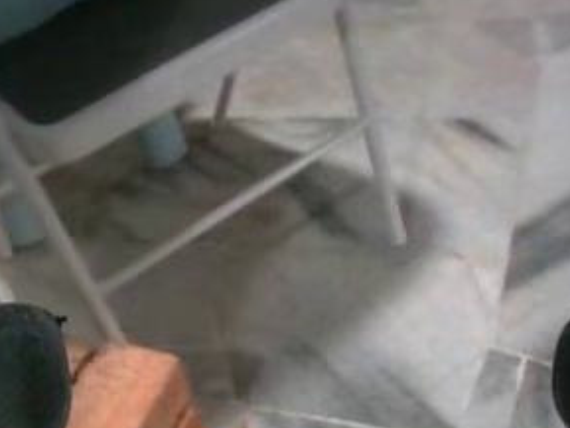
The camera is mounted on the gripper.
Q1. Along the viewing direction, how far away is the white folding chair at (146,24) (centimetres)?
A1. 82.3

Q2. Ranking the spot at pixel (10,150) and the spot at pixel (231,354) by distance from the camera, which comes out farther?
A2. spot at pixel (231,354)

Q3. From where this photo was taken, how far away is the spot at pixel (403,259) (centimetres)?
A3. 107.8

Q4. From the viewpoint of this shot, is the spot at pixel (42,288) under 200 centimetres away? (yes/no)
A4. Yes

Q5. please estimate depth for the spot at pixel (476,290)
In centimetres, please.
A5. 102.2

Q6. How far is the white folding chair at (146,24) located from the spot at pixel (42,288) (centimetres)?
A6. 47.7

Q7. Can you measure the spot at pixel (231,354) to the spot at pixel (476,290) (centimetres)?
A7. 31.8

